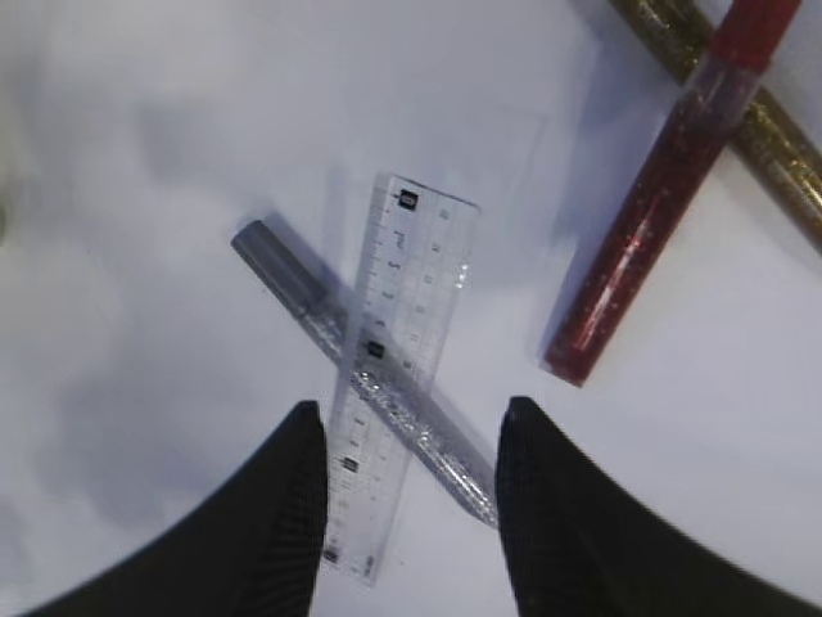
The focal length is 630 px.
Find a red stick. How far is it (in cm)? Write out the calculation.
Location: (668, 206)
Edges: (643, 169), (693, 196)
Span in the image = √((693 - 643)² + (196 - 169)²) = 57 px
Real span ≈ 1.3 cm
Depth = focal length × real span / span in the image = 630 × 1.3 / 57 = 14.4 cm
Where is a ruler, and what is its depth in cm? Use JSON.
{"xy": [398, 334], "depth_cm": 21.0}
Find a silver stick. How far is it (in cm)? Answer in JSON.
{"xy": [321, 309], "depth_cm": 20.4}
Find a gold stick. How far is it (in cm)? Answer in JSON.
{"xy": [771, 135], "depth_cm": 15.2}
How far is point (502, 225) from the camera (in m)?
0.188
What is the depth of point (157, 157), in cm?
21.3
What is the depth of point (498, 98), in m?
0.177
